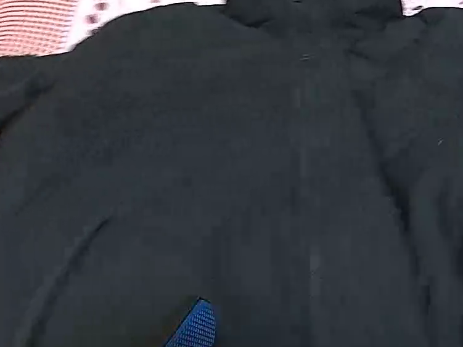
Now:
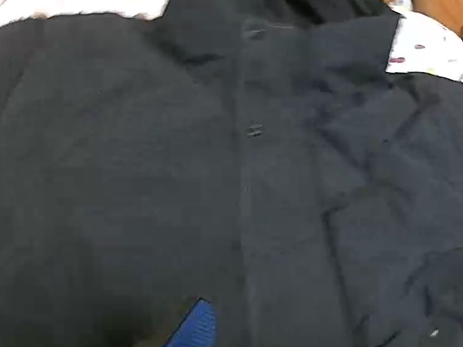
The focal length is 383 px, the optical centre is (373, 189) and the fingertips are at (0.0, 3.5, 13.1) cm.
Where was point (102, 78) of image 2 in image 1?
[184, 45]
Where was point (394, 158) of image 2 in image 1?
[409, 56]
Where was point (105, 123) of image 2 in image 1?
[188, 76]
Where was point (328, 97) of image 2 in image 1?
[359, 31]
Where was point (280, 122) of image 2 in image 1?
[321, 50]
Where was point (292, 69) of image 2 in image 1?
[328, 18]
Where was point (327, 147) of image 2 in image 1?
[359, 59]
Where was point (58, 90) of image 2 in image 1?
[153, 57]
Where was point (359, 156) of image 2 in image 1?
[384, 60]
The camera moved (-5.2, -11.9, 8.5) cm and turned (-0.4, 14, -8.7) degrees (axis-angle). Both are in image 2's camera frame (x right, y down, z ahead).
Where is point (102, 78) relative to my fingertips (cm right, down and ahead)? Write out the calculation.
In image 1: (184, 45)
Lens distortion: too large to triangulate
Depth by eye ≈ 20.4 cm
Right of the camera ≈ -18.5 cm
Down from the camera ≈ -7.6 cm
Offset = (right, down, depth) - fingertips = (-18.5, -7.6, 20.4) - (0.0, 3.5, 13.1) = (-18.5, -11.1, 7.3) cm
Would closing now pinch that exact spot? no
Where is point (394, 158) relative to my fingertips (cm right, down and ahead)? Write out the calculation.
In image 1: (409, 56)
Lens distortion: too large to triangulate
Depth by eye ≈ 29.9 cm
Right of the camera = (x - centre x) * depth / focal length = (394 - 373) * 29.9 / 383 = 1.6 cm
Down from the camera = (y - centre y) * depth / focal length = (158 - 189) * 29.9 / 383 = -2.4 cm
Offset = (right, down, depth) - fingertips = (1.6, -2.4, 29.9) - (0.0, 3.5, 13.1) = (1.6, -5.9, 16.8) cm
Would closing now pinch that exact spot? no
